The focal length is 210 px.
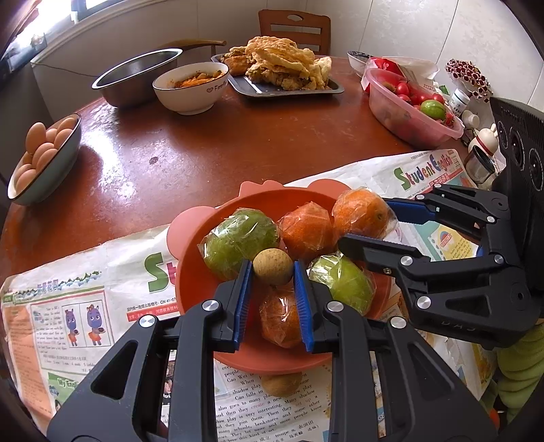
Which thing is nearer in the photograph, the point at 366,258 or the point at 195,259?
the point at 366,258

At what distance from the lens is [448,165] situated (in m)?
0.260

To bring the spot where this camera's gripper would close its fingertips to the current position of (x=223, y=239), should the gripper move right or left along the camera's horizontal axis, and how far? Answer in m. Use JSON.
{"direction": "left", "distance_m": 0.030}

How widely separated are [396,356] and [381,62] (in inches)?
19.38

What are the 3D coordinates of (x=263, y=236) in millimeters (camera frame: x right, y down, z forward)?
(-5, 12, 133)

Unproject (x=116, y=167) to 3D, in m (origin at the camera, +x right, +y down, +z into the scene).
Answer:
(-0.199, -0.064, 0.208)

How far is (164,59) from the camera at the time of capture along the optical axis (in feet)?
0.986

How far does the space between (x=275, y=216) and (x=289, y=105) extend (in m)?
0.217

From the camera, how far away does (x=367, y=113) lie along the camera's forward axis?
0.316 meters

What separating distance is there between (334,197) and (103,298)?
220 mm

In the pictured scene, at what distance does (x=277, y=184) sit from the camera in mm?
174

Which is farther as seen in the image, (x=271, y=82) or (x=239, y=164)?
(x=271, y=82)

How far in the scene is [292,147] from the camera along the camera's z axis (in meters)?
0.242

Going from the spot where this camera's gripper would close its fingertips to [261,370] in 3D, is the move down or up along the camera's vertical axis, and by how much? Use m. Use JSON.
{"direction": "down", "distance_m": 0.056}

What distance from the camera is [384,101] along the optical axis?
0.258 meters

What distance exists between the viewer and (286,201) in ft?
0.566

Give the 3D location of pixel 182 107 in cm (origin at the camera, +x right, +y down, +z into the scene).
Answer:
(-12.3, -15.0, 24.0)

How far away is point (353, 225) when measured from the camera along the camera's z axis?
0.127m

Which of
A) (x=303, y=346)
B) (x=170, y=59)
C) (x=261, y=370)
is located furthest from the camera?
(x=170, y=59)

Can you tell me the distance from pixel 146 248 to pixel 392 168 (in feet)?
0.935

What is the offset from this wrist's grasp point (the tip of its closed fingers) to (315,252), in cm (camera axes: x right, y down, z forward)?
(3.0, -1.0, 1.2)

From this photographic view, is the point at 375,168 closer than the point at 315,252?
No

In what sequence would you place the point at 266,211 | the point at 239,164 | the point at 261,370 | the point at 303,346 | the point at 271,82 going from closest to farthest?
the point at 261,370
the point at 303,346
the point at 266,211
the point at 239,164
the point at 271,82

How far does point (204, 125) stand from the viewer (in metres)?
0.256

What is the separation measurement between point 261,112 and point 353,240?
0.238 m

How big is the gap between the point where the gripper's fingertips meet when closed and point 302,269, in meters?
0.028

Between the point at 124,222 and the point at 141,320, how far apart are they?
14.8cm
